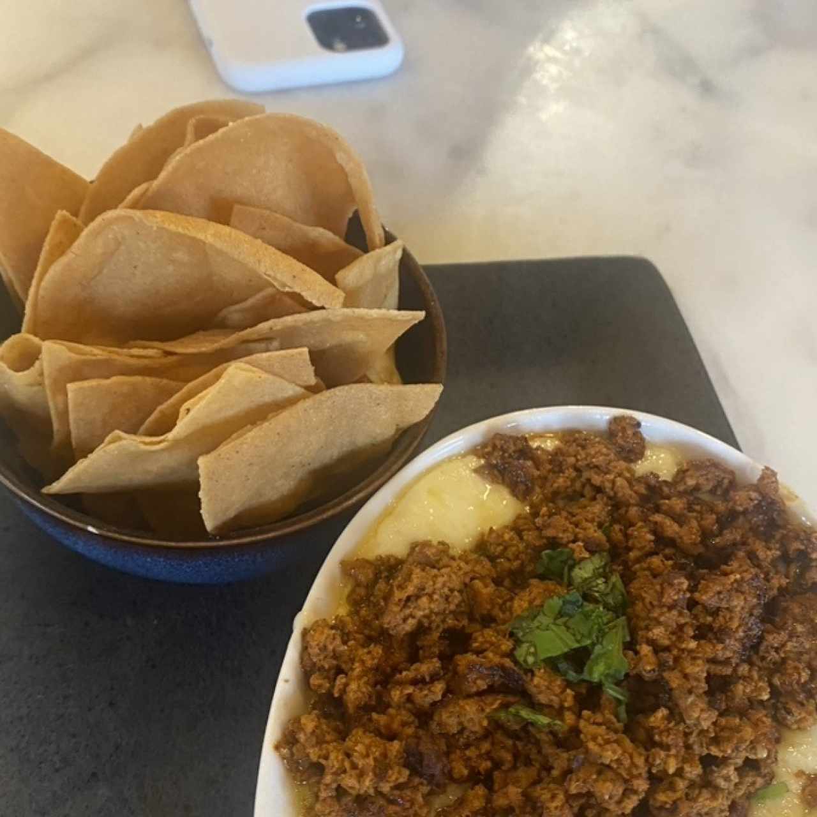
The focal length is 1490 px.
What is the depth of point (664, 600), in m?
0.39
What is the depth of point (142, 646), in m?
0.43
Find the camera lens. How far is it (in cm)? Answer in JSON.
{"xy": [347, 29], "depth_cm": 62.1}
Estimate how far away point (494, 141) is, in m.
0.62
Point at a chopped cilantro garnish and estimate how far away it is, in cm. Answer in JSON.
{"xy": [579, 624], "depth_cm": 38.7}
